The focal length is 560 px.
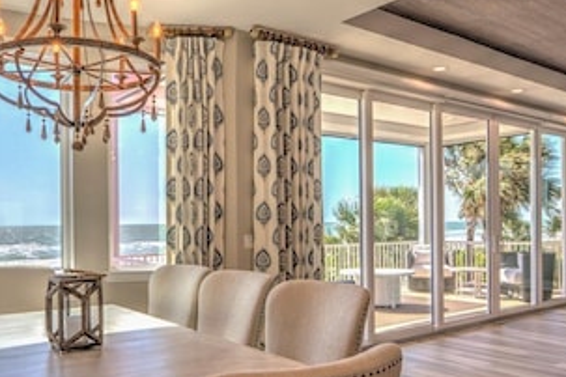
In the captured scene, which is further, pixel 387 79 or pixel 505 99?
pixel 505 99

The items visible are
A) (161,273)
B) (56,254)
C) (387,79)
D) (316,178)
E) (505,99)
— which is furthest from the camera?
(505,99)

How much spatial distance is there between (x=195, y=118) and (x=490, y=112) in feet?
13.3

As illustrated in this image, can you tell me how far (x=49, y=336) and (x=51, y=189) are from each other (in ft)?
6.58

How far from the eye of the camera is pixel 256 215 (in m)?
4.20

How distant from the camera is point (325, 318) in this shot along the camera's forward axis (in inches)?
85.5

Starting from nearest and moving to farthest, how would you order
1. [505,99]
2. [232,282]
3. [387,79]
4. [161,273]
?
[232,282] → [161,273] → [387,79] → [505,99]

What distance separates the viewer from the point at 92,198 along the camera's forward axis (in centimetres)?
384

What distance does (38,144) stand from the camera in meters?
3.82

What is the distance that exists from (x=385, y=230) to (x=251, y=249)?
1.84 meters

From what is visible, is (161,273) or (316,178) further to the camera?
(316,178)

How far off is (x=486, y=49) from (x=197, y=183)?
3166 millimetres

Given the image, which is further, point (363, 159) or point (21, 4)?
point (363, 159)

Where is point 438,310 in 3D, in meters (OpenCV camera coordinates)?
(1.60, 1.29, 6.00)

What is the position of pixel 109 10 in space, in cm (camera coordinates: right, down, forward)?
(-64, -66, 203)

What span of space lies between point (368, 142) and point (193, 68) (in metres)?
1.96

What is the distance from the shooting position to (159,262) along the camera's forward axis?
13.7 feet

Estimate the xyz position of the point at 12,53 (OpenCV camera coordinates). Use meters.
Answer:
(-0.92, -0.46, 1.84)

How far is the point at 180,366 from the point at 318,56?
128 inches

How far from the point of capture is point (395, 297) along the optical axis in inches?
234

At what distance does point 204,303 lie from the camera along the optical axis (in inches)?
108

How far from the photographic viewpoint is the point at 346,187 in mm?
5232

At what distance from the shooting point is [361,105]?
533 cm
